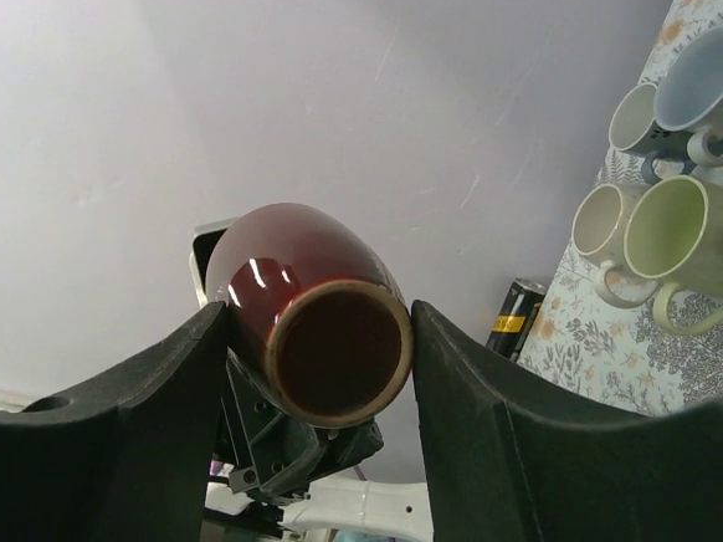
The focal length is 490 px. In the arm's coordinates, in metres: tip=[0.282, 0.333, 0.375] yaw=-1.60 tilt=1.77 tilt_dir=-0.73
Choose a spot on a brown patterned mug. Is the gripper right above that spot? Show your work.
Brown patterned mug: pixel (323, 343)
Spot straight below the gripper: (321, 311)
Gap right in the image ≈ -0.001 m
Gap up in the image ≈ -0.023 m
Image right, in the arm's axes = (cos(yaw), sin(yaw)) = (cos(-1.60), sin(-1.60)) = (-0.029, -1.000)
Image up, in the arm's axes = (-sin(yaw), cos(yaw)) = (1.000, -0.029)
Move = gap right × image right + gap up × image up = -0.001 × (-0.029, -1.000) + (-0.023) × (1.000, -0.029) = (-0.023, 0.002) m
Target = tip + move = (0.282, 0.333) + (-0.023, 0.002) = (0.259, 0.335) m
Length of the move = √((-0.023)² + 0.002²) = 0.023 m
Lined up (within 0.02 m)? 0.023 ≥ 0.02, so no
